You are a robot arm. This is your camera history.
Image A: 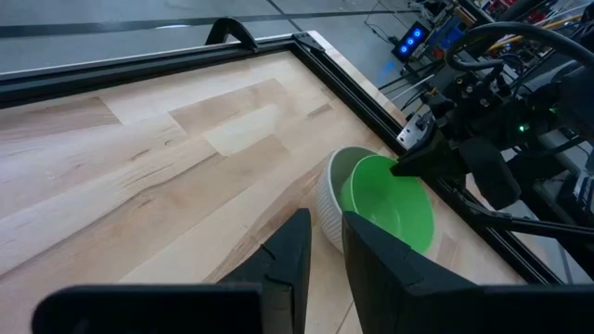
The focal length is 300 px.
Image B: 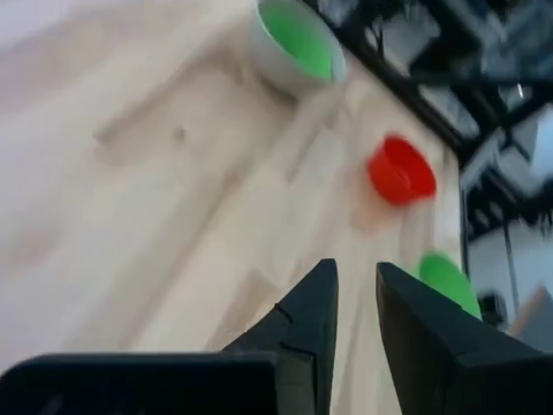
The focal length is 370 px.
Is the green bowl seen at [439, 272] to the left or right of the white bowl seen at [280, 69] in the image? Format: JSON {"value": "right"}
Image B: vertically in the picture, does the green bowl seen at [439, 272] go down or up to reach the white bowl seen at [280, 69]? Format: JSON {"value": "up"}
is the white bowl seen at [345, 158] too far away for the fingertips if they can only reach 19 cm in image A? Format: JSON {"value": true}
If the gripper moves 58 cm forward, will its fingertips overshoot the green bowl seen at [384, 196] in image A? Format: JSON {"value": true}
